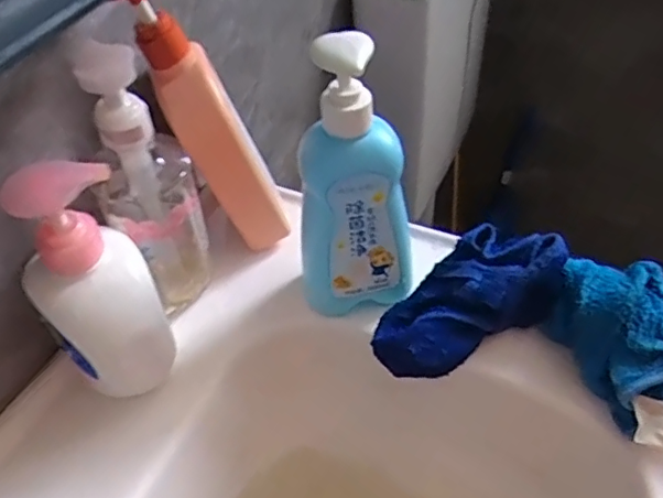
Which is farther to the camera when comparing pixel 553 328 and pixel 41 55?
pixel 553 328

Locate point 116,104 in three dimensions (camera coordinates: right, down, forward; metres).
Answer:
(-0.129, -0.087, 0.370)

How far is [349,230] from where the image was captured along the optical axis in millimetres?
412

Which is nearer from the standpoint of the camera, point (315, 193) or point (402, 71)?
point (315, 193)

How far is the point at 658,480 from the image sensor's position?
37.1 cm

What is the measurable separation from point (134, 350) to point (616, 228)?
4.375ft

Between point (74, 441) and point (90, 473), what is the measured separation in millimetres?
25

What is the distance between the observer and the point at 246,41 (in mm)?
590

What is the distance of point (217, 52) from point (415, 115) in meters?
0.38

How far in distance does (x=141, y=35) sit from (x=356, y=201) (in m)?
0.18

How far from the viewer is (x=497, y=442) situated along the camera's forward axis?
17.88 inches

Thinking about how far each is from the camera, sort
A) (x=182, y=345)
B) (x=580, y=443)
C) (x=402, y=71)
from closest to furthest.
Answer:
1. (x=580, y=443)
2. (x=182, y=345)
3. (x=402, y=71)

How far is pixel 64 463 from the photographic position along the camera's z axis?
0.42 m

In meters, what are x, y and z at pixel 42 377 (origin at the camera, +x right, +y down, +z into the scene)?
(-0.206, 0.092, 0.440)

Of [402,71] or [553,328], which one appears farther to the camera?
[402,71]

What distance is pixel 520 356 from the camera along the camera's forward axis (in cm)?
44.1

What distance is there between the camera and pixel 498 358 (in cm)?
44.1

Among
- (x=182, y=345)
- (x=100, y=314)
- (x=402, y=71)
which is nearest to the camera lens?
(x=100, y=314)

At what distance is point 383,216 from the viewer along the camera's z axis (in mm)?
411

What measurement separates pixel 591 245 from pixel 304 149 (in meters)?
1.34

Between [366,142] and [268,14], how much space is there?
301mm

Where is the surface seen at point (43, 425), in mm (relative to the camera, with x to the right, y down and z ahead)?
(-200, 123, 429)

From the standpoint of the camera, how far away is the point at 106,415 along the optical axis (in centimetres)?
43.8
